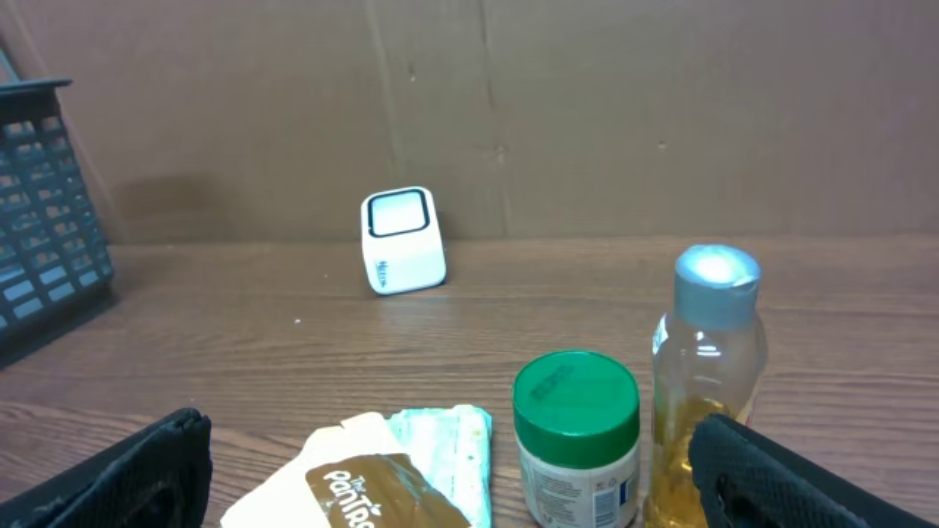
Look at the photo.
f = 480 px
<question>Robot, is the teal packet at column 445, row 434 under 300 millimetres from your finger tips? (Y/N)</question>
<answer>Y</answer>
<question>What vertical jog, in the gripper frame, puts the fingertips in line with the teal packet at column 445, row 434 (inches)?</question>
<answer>It's 6.1 inches down in the gripper's frame.</answer>
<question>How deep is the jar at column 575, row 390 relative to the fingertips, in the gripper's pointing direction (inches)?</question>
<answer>The jar at column 575, row 390: 4.9 inches.</answer>
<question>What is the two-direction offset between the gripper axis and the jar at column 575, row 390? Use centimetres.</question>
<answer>You'd move 5.6 centimetres right and 9.2 centimetres down.</answer>
